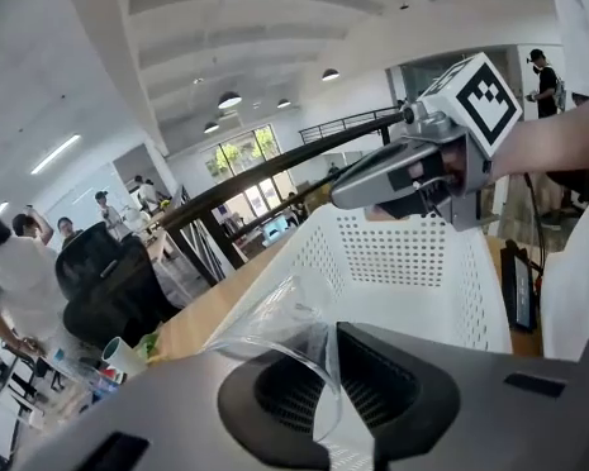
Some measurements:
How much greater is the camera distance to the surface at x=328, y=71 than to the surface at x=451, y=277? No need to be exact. 4.10 metres.
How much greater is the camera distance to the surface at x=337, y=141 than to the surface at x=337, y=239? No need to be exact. 0.70 metres.
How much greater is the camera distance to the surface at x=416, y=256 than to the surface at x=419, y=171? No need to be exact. 0.17 metres.
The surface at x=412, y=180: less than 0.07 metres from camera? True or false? False.
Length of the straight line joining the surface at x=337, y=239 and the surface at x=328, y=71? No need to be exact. 6.18 metres.
